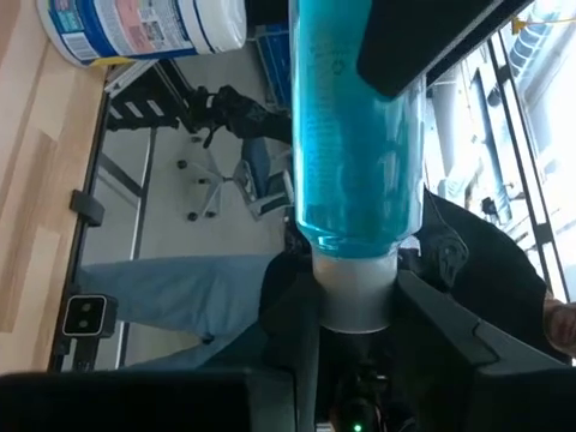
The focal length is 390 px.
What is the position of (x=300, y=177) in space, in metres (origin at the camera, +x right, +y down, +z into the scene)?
(0.003, -0.009, 0.095)

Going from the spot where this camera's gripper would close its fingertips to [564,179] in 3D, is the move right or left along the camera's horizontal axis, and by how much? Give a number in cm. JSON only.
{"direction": "right", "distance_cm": 188.2}

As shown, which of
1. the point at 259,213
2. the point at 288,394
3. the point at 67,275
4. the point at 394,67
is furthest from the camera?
the point at 259,213

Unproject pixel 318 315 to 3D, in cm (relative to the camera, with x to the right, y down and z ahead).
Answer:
(0.7, 2.3, 8.9)

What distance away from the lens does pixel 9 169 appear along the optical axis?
402mm

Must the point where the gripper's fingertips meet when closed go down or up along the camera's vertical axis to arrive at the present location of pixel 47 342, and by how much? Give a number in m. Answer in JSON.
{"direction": "down", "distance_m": 0.114}

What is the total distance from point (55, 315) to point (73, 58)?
0.984 feet

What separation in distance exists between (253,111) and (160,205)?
6.244ft

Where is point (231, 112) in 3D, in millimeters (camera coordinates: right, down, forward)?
(-114, -212, 809)

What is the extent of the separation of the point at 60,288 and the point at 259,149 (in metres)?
2.46

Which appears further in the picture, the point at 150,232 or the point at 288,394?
the point at 150,232

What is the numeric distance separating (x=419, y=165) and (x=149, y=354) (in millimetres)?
2374

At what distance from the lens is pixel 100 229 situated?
1.96 meters

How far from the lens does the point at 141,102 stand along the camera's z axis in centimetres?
74.5

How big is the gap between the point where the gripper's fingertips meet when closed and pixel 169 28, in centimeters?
43.2

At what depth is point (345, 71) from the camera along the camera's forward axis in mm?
82

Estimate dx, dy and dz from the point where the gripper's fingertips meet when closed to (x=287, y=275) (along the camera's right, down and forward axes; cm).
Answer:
(-1.9, 10.9, 73.9)

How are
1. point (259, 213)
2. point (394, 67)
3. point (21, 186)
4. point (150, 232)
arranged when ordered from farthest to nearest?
point (259, 213) → point (150, 232) → point (21, 186) → point (394, 67)

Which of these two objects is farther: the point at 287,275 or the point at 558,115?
the point at 558,115

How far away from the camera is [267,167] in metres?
2.95

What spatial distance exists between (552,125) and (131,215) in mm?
2900

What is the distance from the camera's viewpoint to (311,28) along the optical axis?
8.3cm

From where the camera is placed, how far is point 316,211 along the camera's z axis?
0.305ft

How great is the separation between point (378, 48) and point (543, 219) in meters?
2.79

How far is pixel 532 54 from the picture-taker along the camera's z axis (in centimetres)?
292.4

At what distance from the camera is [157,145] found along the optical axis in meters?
2.61

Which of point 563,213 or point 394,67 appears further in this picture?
point 563,213
